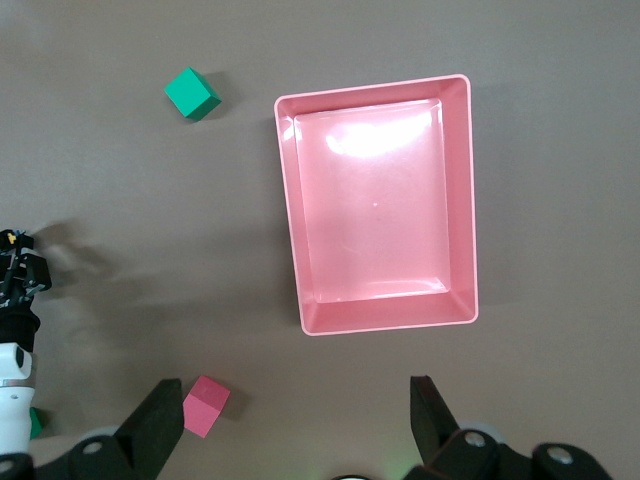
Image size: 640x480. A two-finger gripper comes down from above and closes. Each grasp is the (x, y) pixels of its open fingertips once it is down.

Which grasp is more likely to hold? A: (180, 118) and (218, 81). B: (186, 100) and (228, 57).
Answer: A

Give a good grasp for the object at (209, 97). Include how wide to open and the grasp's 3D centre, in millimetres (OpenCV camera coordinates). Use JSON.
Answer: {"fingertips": [[177, 72], [215, 118]], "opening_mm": 84, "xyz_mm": [-183, -213, 562]}

